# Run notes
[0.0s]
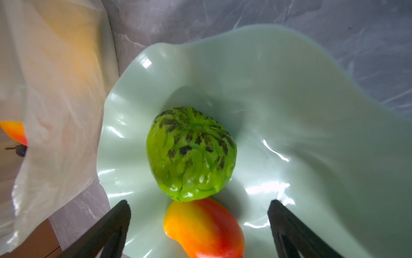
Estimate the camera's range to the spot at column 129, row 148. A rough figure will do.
About 14 centimeters

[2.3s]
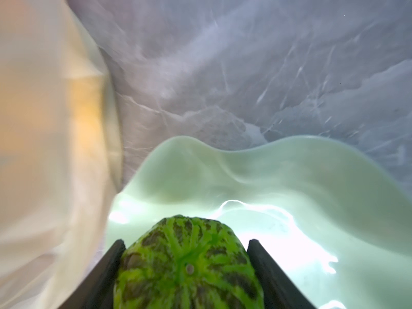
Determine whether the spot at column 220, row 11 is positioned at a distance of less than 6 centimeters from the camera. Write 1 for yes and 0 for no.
0

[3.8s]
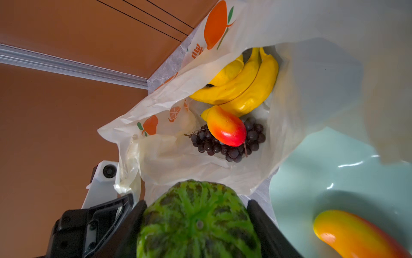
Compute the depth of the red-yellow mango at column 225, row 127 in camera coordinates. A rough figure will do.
About 25 centimeters

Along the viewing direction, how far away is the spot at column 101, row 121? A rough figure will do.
About 64 centimeters

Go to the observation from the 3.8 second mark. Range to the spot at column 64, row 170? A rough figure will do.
About 54 centimeters

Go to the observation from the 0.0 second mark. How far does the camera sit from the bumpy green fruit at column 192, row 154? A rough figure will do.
About 9 centimeters

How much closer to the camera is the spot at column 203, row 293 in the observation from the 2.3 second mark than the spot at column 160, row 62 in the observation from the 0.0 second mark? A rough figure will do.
3 centimeters

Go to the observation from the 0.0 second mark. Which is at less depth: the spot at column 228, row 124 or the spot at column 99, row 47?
The spot at column 228, row 124

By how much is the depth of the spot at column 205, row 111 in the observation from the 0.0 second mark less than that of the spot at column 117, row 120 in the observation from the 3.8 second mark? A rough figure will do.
5 centimeters

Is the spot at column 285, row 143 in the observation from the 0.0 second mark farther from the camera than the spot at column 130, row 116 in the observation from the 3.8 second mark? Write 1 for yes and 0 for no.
0

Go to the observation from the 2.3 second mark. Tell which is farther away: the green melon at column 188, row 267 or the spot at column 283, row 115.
The spot at column 283, row 115

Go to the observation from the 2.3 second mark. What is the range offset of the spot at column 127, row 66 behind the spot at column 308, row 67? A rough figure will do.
About 6 centimeters

